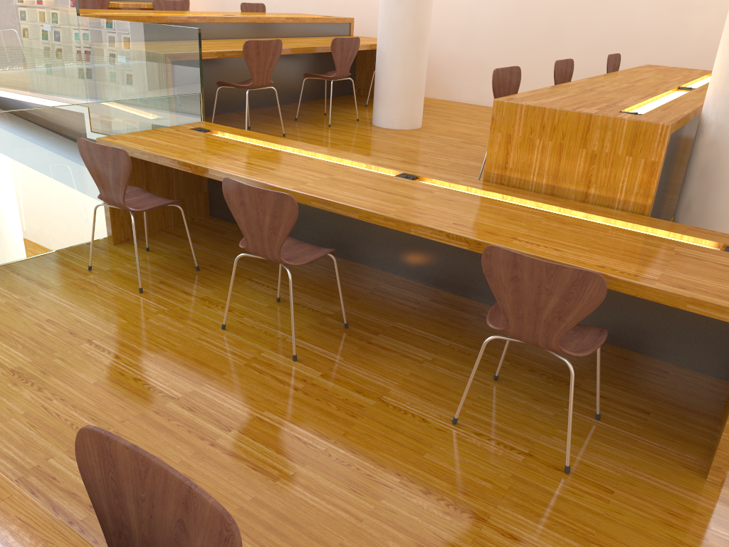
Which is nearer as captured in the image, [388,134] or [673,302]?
[673,302]

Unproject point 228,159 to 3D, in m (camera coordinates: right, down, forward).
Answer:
(-0.67, -0.56, 3.10)

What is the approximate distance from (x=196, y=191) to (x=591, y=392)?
2665 millimetres

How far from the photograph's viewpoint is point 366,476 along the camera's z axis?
198 cm

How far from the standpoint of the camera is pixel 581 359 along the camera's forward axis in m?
2.72

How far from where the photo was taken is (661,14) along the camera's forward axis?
5559 millimetres

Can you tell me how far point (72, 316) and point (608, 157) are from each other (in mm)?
2433

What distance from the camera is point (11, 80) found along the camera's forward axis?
4.80 m

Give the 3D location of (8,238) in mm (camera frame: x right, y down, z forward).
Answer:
(-1828, -181, 3246)

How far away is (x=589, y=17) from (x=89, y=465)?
609cm

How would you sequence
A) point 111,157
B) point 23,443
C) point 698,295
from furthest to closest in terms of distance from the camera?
point 111,157 > point 23,443 > point 698,295

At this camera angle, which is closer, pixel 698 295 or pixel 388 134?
pixel 698 295

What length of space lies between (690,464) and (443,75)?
553cm

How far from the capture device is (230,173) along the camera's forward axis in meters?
2.88

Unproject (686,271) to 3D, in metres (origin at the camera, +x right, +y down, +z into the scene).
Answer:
(1.07, -0.01, 2.10)

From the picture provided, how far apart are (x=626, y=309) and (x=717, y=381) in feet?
1.50

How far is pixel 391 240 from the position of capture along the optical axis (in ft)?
11.1

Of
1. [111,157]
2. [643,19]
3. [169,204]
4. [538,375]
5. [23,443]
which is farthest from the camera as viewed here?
[643,19]

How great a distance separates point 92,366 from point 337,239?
1550 millimetres

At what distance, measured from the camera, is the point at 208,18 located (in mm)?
5127

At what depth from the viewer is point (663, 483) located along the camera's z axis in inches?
79.8

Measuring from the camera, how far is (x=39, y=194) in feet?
10.8
